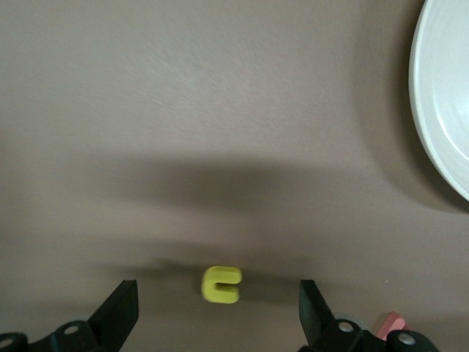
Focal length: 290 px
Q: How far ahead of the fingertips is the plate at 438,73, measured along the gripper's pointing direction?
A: I'd say 2.4cm.
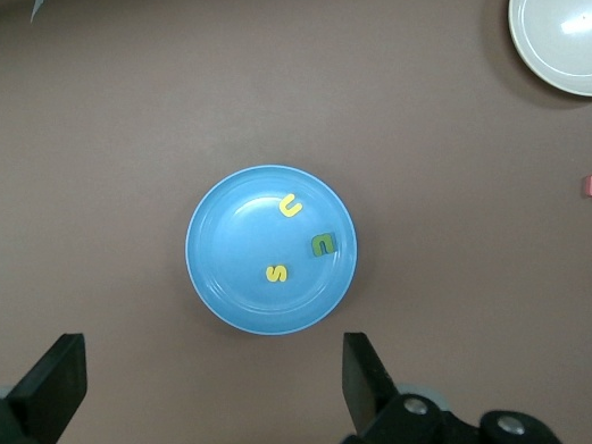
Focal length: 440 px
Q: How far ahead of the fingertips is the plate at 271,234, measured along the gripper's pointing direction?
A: I'd say 36.4cm.
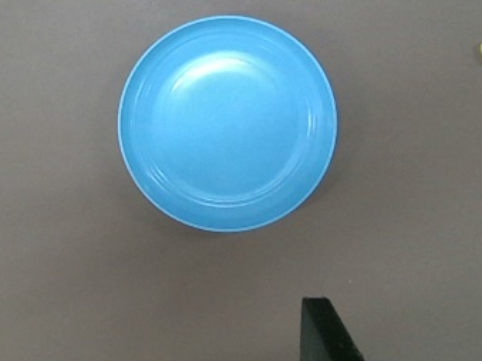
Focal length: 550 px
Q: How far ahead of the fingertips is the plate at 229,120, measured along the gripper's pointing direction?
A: I'd say 35.8cm.
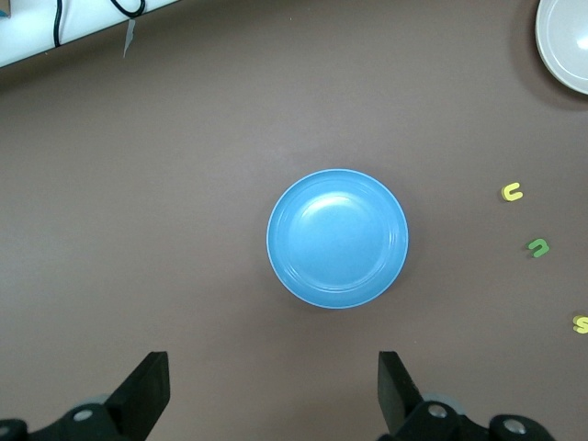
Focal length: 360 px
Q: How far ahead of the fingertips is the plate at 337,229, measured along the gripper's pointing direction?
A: I'd say 35.8cm.
